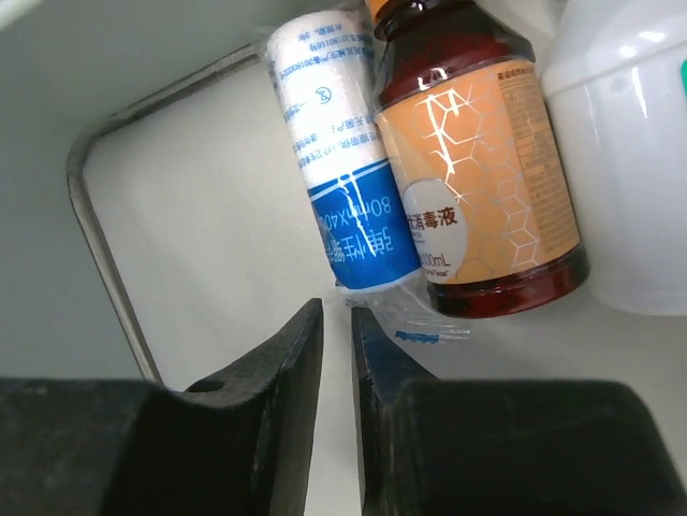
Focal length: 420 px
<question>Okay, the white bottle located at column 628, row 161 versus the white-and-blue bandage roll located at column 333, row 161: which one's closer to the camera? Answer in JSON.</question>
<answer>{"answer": "white bottle"}</answer>
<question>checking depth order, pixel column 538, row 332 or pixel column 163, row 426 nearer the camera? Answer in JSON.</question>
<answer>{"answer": "pixel column 163, row 426"}</answer>
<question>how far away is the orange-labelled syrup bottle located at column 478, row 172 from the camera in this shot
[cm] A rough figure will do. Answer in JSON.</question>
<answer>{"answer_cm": 10}</answer>
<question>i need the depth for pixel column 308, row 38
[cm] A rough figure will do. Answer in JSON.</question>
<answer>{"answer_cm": 12}</answer>
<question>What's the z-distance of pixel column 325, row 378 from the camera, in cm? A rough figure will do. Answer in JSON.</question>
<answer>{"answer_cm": 17}</answer>
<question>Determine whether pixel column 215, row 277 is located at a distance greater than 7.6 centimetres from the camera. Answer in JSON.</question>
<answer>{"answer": true}</answer>
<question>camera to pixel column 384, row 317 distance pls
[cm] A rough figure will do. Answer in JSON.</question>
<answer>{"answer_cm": 16}</answer>
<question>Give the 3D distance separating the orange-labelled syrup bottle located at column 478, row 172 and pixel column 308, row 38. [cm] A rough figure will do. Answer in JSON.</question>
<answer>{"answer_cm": 6}</answer>
